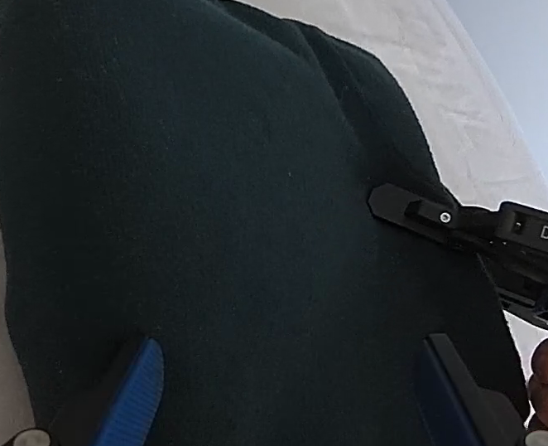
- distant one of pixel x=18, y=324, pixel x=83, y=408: pixel x=18, y=324
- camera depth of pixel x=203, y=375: 140 mm
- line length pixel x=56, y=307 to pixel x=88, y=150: 45 mm
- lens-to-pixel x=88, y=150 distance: 138 mm
